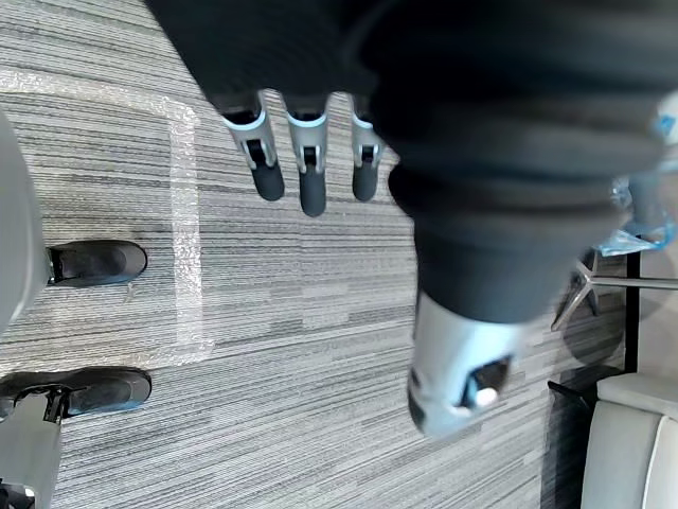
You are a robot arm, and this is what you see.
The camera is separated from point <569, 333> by 47 inches.
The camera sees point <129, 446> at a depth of 20 inches.
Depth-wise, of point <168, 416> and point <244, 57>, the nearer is point <244, 57>.
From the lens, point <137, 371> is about 20 inches away.
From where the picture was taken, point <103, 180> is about 19 inches away.
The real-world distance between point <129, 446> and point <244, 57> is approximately 26 inches.
